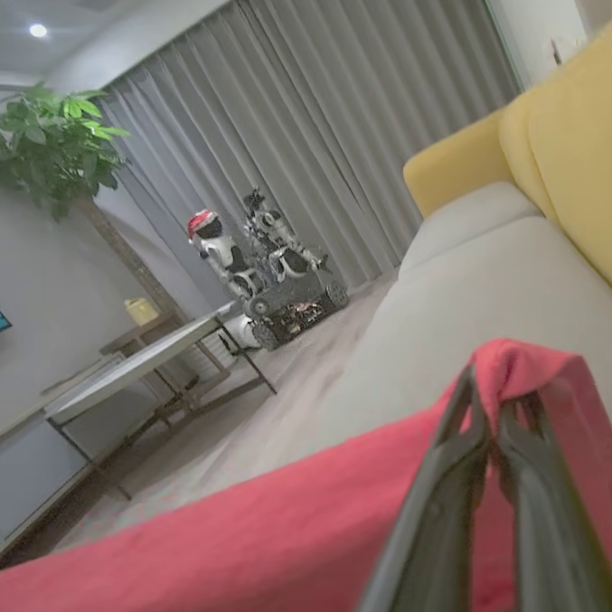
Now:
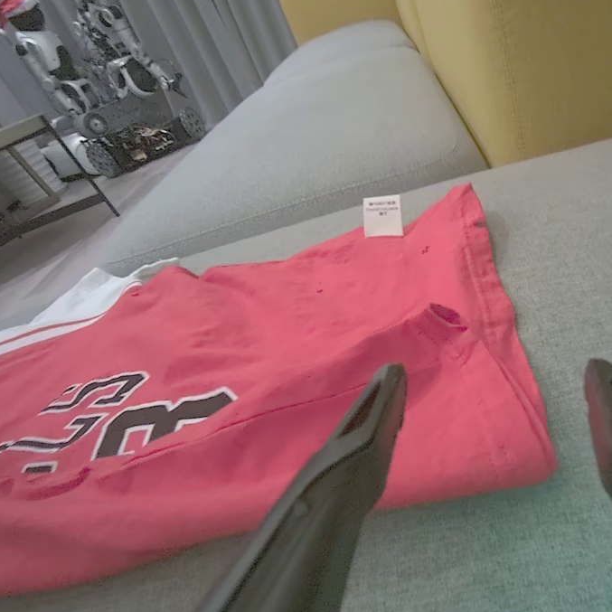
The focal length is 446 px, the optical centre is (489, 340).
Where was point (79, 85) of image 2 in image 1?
[247, 274]
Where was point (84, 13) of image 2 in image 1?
[251, 218]
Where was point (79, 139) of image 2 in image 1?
[246, 320]
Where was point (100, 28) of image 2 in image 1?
[263, 228]
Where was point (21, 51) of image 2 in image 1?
[204, 255]
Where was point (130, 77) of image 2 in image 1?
[287, 263]
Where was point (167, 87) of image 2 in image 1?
[316, 267]
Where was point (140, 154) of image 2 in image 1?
[295, 327]
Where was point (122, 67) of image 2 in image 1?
[281, 256]
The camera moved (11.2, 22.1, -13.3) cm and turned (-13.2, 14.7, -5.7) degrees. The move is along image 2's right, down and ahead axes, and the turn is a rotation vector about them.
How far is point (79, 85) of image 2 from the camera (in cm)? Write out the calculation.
Same point in image 1: (247, 274)
Lens distortion: too large to triangulate
Depth by eye ≈ 264.9 cm
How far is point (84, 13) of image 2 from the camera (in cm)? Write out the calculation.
Same point in image 1: (251, 218)
Lens distortion: too large to triangulate
Depth by eye ≈ 240.8 cm
